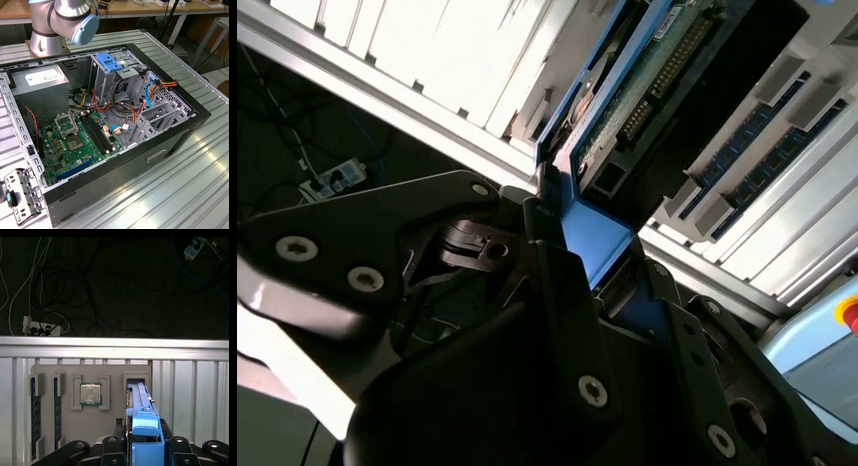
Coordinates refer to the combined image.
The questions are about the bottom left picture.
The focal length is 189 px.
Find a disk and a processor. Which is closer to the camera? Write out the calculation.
Disk: at (141, 399), depth ≈ 18.5 cm
Processor: at (91, 394), depth ≈ 31.3 cm
Depths: 18.5 < 31.3
Closer to the camera: disk
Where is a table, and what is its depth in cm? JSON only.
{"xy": [217, 399], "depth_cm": 33.9}
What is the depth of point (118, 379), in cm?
32.5
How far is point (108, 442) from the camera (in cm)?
10.8
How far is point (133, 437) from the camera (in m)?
0.131
